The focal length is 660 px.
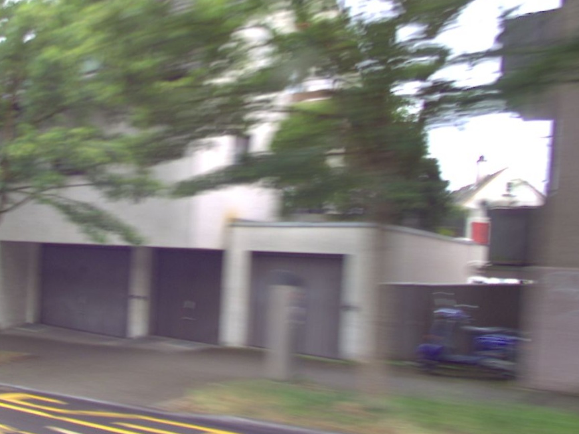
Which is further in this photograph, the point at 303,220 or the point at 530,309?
the point at 303,220

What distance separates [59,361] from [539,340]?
352 inches

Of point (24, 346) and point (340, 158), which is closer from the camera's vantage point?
point (340, 158)

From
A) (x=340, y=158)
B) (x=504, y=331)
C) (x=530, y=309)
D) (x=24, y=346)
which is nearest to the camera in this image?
(x=340, y=158)

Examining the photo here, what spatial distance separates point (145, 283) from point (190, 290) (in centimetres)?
133

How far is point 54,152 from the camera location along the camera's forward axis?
10.8 metres

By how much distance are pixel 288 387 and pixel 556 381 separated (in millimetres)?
3750

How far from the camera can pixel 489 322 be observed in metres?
12.3

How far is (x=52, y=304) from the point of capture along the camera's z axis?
18746 mm

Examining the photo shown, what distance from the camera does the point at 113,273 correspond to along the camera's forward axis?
17.4m

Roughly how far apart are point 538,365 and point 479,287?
2.26m

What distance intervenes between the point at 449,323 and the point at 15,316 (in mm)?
12326

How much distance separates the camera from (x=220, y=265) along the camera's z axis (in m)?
15.6

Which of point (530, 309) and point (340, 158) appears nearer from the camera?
point (340, 158)

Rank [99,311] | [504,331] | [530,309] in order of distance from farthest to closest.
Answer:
[99,311]
[504,331]
[530,309]

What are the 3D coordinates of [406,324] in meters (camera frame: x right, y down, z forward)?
(2.12, 1.97, 13.03)

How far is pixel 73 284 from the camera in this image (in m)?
18.2

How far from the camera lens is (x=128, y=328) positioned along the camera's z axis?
666 inches

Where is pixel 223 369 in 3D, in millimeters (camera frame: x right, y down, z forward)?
(-1238, 2798, 12437)

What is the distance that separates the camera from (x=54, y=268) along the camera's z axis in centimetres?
1871

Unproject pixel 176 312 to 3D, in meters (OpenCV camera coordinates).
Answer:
(-2.77, 2.29, 16.15)

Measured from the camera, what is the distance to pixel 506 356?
1120 centimetres

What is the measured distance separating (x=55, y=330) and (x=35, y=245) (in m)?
2.98
